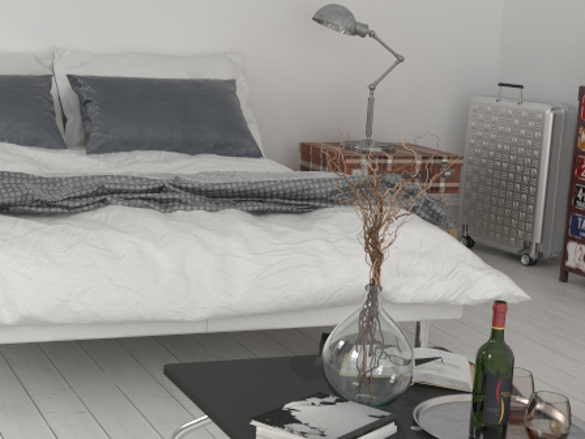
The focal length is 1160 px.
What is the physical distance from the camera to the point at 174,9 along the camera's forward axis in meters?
5.71

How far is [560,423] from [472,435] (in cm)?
19

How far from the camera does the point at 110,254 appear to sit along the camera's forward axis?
3405 millimetres

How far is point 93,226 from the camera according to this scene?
3543 mm

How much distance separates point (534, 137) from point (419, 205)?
6.07ft

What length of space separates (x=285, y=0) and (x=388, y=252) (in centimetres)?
250

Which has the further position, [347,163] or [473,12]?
[473,12]

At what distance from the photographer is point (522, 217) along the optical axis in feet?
19.5

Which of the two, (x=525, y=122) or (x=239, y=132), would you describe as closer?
(x=239, y=132)

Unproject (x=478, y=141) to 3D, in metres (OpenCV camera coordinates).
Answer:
(0.98, -0.41, 6.18)

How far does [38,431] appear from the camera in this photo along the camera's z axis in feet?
10.6

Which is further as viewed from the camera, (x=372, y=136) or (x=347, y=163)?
(x=372, y=136)

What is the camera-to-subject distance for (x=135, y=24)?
5640 mm

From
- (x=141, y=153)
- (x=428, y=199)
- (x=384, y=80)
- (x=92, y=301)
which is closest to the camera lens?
(x=92, y=301)

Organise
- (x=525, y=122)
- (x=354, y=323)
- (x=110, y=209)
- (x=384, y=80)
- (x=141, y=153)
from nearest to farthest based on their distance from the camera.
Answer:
1. (x=354, y=323)
2. (x=110, y=209)
3. (x=141, y=153)
4. (x=525, y=122)
5. (x=384, y=80)

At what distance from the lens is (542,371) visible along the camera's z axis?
13.6 ft

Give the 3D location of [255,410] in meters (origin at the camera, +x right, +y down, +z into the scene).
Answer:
(-0.08, 0.43, 2.61)

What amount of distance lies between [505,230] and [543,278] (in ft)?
1.45

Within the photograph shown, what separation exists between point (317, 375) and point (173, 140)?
240 cm

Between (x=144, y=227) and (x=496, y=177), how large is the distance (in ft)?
9.68

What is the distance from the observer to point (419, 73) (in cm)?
637

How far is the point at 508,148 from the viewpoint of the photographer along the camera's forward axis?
6002mm

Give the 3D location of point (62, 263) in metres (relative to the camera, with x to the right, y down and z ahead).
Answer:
(-0.67, 0.13, 3.32)
